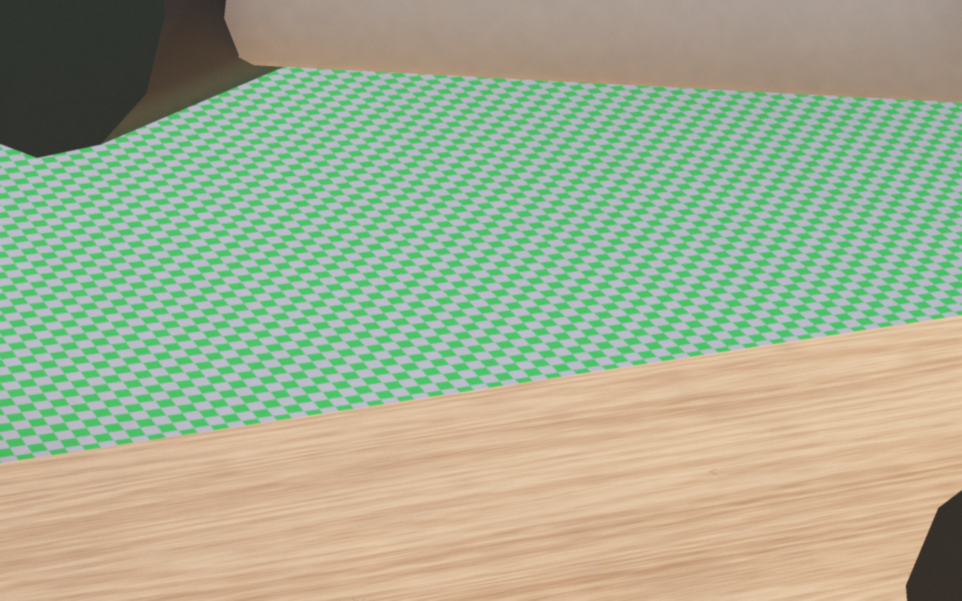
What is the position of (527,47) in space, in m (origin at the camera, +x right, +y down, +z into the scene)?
(0.009, -0.051, 0.668)

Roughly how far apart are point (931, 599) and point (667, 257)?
235.7 centimetres

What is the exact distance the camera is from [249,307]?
2.849 meters

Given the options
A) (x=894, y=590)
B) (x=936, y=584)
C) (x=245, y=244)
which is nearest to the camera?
(x=936, y=584)

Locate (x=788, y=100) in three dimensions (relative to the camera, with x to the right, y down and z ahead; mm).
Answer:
(310, -202, 3366)

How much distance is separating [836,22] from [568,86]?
8.987ft

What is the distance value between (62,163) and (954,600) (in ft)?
8.246

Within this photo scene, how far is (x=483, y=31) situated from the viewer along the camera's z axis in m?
0.668

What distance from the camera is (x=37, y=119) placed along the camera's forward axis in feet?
2.327

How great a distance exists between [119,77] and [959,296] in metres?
2.327

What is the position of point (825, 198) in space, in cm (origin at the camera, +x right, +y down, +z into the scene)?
(32.5, -9.6, 314.4)

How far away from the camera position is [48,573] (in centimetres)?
92.0

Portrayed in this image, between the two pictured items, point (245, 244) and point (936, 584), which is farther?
point (245, 244)

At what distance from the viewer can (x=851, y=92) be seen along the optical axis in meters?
0.650

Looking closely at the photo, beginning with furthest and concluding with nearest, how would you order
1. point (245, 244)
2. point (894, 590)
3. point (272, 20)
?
1. point (245, 244)
2. point (894, 590)
3. point (272, 20)

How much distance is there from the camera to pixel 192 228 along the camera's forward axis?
2989 mm

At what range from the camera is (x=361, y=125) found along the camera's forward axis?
3.234m

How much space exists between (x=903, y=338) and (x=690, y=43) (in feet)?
1.512

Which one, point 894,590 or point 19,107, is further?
point 894,590

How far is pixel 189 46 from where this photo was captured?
692 millimetres

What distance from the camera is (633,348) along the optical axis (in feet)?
9.271
